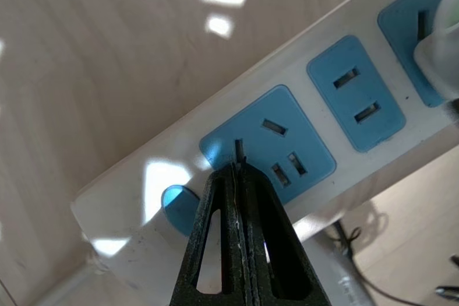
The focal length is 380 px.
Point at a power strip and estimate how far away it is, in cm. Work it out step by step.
Position in the image: (325, 95)
Edge pixels: (236, 79), (321, 208)
Apparent span = sqrt((321 - 236)^2 + (208 - 79)^2) = 154 px
True span: about 5.4 cm
Distance from the camera = focal length * true span / apparent span = 380 * 5.4 / 154 = 13.3 cm
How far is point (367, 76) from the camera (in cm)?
12.4
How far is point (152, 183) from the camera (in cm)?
13.0
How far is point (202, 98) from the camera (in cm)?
17.0
